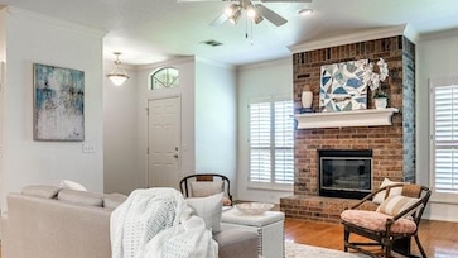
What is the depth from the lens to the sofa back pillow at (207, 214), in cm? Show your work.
Edge pixels: (214, 194), (214, 234)
Real size across the view ≈ 22.4 cm
Apparent size = 234 − 194 = 40 px
Focal length ≈ 390 px
Depth = focal length × real size ÷ apparent size = 390 × 22.4 ÷ 40 = 218.4 cm
